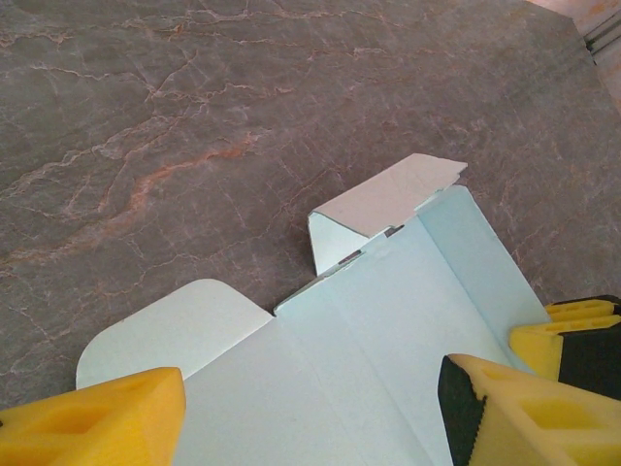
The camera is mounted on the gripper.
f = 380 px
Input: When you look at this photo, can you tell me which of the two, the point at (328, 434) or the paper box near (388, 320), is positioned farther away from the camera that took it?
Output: Of the point at (328, 434) and the paper box near (388, 320), the one with the larger depth is the paper box near (388, 320).
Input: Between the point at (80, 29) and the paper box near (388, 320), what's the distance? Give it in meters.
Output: The vector from the point at (80, 29) to the paper box near (388, 320) has a length of 0.245 m.
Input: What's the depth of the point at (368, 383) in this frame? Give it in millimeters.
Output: The depth of the point at (368, 383) is 218 mm.
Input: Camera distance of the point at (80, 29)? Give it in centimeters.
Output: Looking through the camera, the point at (80, 29) is about 20.9 cm away.
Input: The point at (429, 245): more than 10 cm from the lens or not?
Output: yes
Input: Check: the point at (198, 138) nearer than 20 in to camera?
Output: yes
